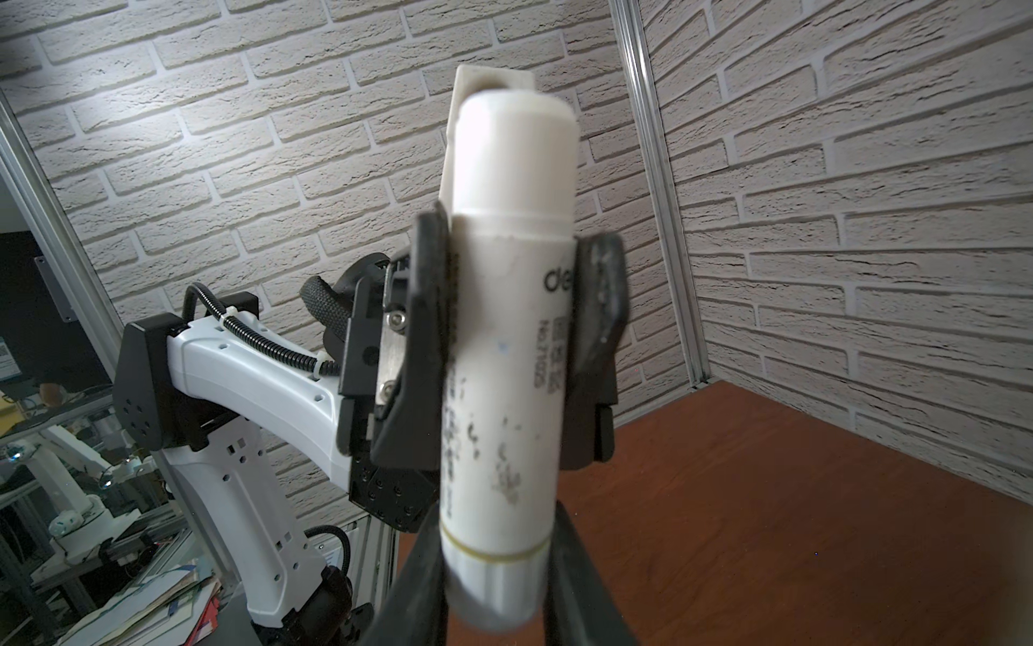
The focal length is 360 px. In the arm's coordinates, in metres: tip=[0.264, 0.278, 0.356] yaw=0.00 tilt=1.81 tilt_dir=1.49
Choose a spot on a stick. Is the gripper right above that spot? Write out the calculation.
Stick: pixel (511, 335)
Where the gripper would land: (490, 522)
Error right in the image ≈ 0.021 m
Error up in the image ≈ -0.024 m (measured parallel to the ground, though from here the point appears above the landing spot)
Image right, in the arm's axes = (cos(yaw), sin(yaw)) = (cos(0.00), sin(0.00)) = (1.000, 0.000)
Image up, in the arm's axes = (-sin(yaw), cos(yaw)) = (0.000, 1.000)
Move = error right × image right + error up × image up = 0.021 × (1.000, 0.000) + (-0.024) × (0.000, 1.000) = (0.021, -0.024) m
Goal = tip + move = (0.264, 0.278) + (0.021, -0.024) = (0.285, 0.254) m
Distance to move = √(0.021² + (-0.024)²) = 0.032 m
Lined up (within 0.02 m)? 0.032 ≥ 0.02, so no
